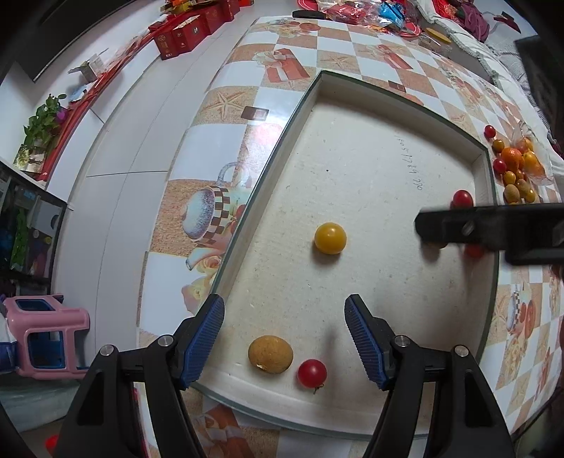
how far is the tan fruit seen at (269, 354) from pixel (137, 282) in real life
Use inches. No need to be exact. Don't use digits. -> thirty-three inches
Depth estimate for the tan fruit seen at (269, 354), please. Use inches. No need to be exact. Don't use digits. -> five inches
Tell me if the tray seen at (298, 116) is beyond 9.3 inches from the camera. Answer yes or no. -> no
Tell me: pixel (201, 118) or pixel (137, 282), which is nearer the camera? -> pixel (201, 118)
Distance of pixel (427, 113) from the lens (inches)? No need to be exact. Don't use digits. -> six inches
